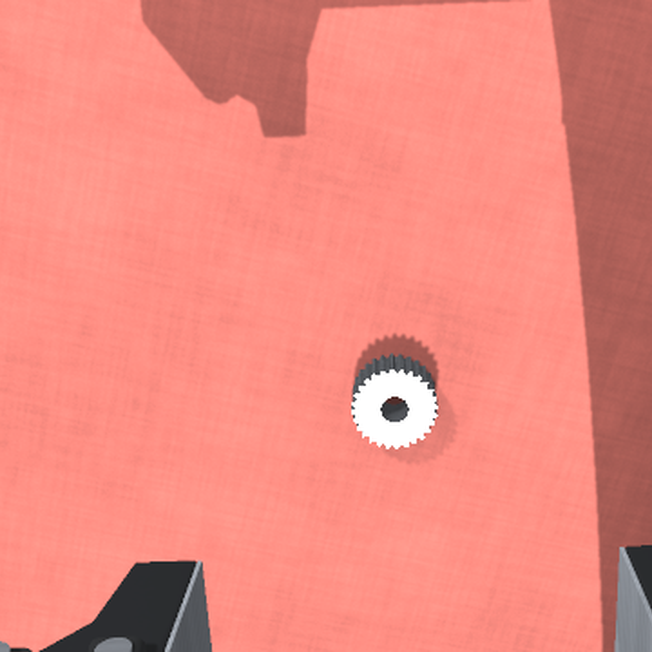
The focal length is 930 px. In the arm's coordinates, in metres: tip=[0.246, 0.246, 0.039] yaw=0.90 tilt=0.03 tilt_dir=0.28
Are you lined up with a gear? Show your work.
Gear: at (393, 415)
Spot straight below the gripper: (395, 331)
Offset right in the image ≈ -0.001 m
Offset up in the image ≈ -0.023 m
Image right, in the arm's axes = (cos(yaw), sin(yaw)) = (cos(0.90), sin(0.90)) = (0.622, 0.783)
Image up, in the arm's axes = (-sin(yaw), cos(yaw)) = (-0.783, 0.622)
Move = offset right × image right + offset up × image up = -0.001 × (0.622, 0.783) + (-0.023) × (-0.783, 0.622) = (0.017, -0.015) m
Goal = tip + move = (0.246, 0.246) + (0.017, -0.015) = (0.263, 0.231) m
Length of the move = √(0.017² + (-0.015)²) = 0.023 m
Lined up (within 0.02 m)? 0.023 ≥ 0.02, so no
